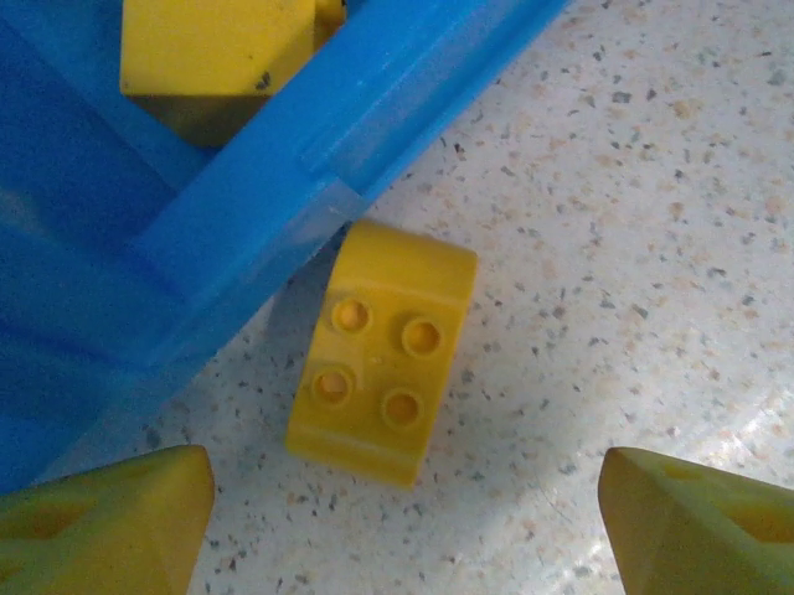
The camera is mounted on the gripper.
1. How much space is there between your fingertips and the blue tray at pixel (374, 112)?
6.6 centimeters.
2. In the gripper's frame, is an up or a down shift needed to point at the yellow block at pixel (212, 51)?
Up.
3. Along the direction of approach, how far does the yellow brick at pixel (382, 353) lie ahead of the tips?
2.3 centimeters.
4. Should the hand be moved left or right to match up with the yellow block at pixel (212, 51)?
Left.
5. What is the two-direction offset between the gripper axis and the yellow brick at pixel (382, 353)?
Left 0.5 centimeters, up 1.2 centimeters.
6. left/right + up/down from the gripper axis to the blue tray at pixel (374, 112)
Left 0.5 centimeters, up 6.5 centimeters.
